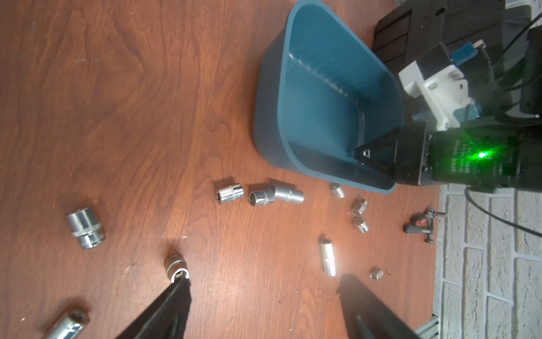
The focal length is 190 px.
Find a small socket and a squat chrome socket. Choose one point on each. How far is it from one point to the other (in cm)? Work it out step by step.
Small socket: pixel (339, 194), depth ≈ 29.5 cm
Squat chrome socket: pixel (85, 226), depth ≈ 13.2 cm
Offset in the image plane ≈ 23.9 cm
Depth offset = 29.5 − 13.2 = 16.3 cm
Distance = √(offset in the image plane² + depth offset²) = √(23.9² + 16.3²) = 28.9 cm
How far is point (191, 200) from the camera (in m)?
0.18
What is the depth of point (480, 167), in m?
0.18
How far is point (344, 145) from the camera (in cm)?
31.6
